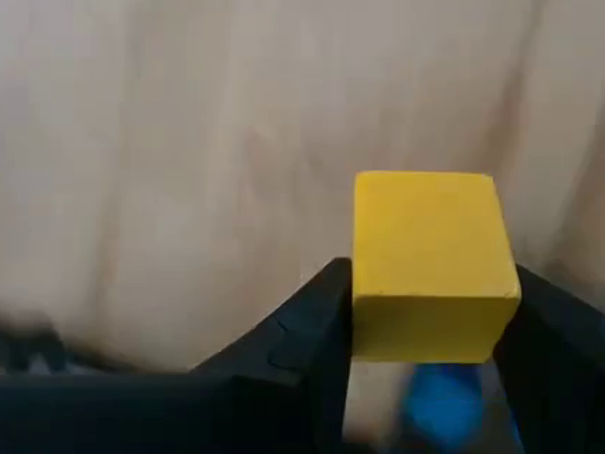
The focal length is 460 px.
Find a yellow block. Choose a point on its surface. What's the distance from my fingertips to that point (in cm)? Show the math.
Where the fingertips would meet: at (414, 283), depth ≈ 11.0 cm
Yellow block: at (435, 283), depth ≈ 7.9 cm
Ahead = object depth − fingertip depth = 7.9 − 11.0 = -3.1 cm
Right of the fingertips ≈ 0.1 cm
Down from the fingertips ≈ -0.5 cm
Straight-line distance = √(ahead² + right² + down²) = √((-3.1)² + 0.1² + (-0.5)²) = 3.1 cm
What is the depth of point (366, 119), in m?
0.235
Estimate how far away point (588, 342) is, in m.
0.066
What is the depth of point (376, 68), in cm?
22.8
